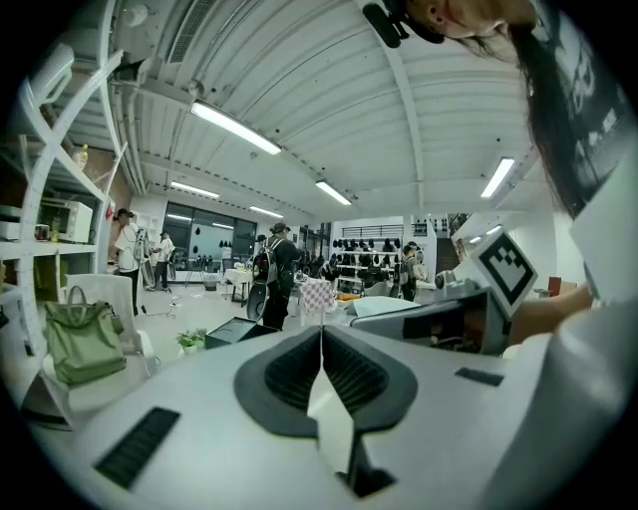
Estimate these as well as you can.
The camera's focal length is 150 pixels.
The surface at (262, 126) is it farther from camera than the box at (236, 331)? yes
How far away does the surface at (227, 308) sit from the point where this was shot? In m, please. 2.585 meters
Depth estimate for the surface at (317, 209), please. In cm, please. 493.1 centimeters
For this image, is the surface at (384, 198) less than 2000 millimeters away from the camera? no
